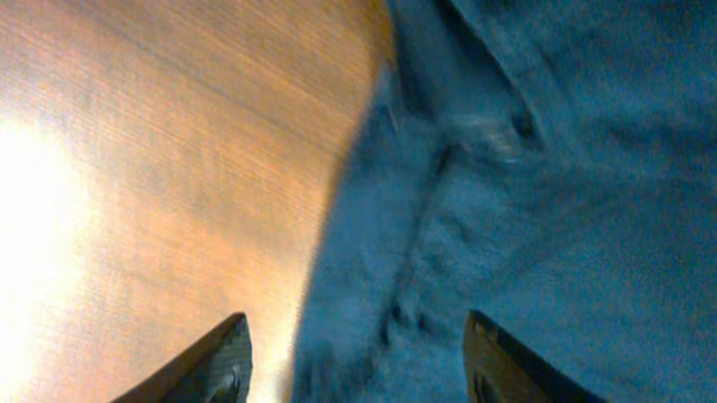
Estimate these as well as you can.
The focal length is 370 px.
Work out how far the point at (x=348, y=24) is from the camera's viewpoint. Report lengths in cm. Number only.
14.7
camera to the point at (x=484, y=151) distance pls
Report lengths in cm. Number only.
16.6
what is distance of the point at (x=270, y=157) to the camera
Report lengths in cm. Number only.
15.9
